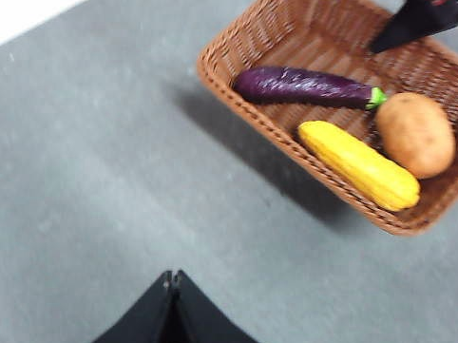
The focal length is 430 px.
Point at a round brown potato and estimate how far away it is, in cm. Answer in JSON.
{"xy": [414, 133], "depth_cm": 45.4}
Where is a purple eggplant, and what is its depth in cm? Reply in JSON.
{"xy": [303, 86], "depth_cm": 51.8}
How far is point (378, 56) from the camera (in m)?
0.532
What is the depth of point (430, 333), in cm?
44.7
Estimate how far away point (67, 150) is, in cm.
60.7
